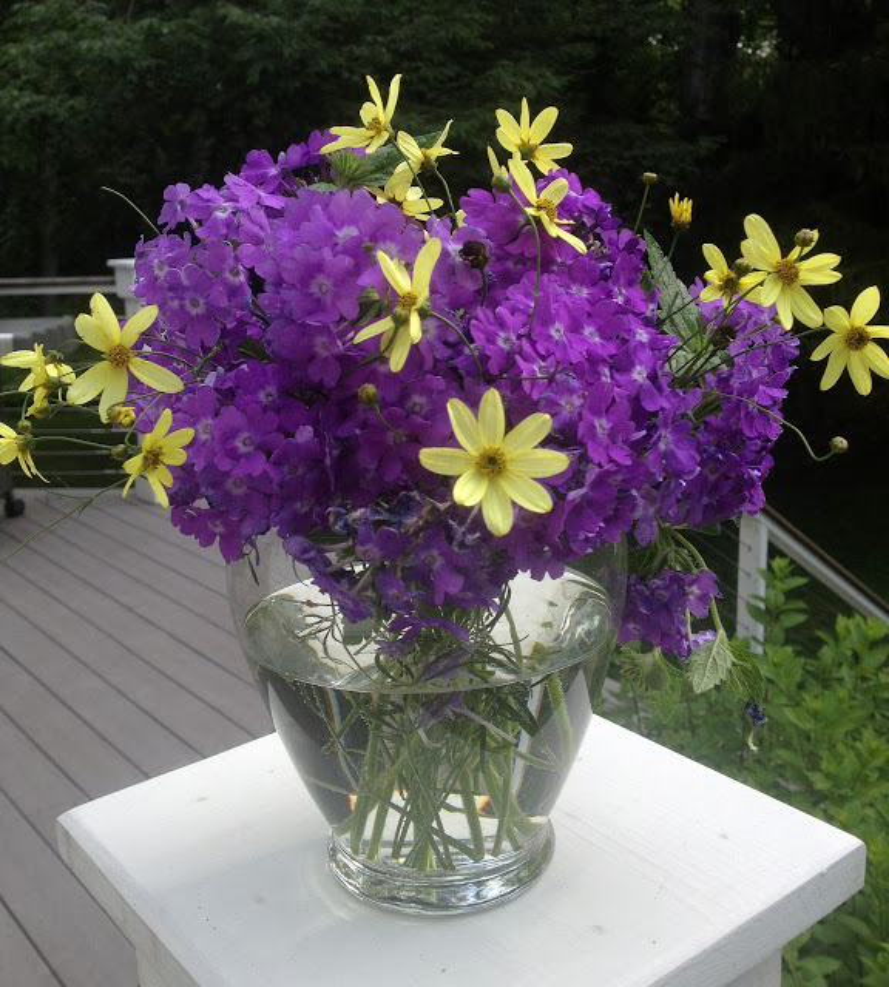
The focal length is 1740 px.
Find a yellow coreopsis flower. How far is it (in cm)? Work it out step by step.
Location: (497, 461)
Endpoints: (448, 414), (550, 509)
Size in the image = √((550 - 448)² + (509 - 414)²) = 139 px
Actual size ≈ 4.1 cm
Distance from the camera = focal length · actual size / size in the image = 1740 · 4.1 / 139 = 51.3 cm
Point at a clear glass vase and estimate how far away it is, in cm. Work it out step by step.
Location: (436, 725)
Endpoints: (253, 673), (571, 762)
Size in the image = √((571 - 253)² + (762 - 673)²) = 330 px
Actual size ≈ 11.7 cm
Distance from the camera = focal length · actual size / size in the image = 1740 · 11.7 / 330 = 61.7 cm
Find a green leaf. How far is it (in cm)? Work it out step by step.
Location: (676, 310)
Endpoints: (647, 232), (701, 372)
Size in the image = √((701 - 647)² + (372 - 232)²) = 150 px
Actual size ≈ 5.2 cm
Distance from the camera = focal length · actual size / size in the image = 1740 · 5.2 / 150 = 60.3 cm
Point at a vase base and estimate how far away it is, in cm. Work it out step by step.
Location: (442, 881)
Endpoints: (343, 884), (545, 869)
Size in the image = √((545 - 343)² + (884 - 869)²) = 203 px
Actual size ≈ 7.5 cm
Distance from the camera = focal length · actual size / size in the image = 1740 · 7.5 / 203 = 64.3 cm
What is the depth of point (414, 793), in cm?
61.8
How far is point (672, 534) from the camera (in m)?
0.635
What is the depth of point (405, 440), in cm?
53.7
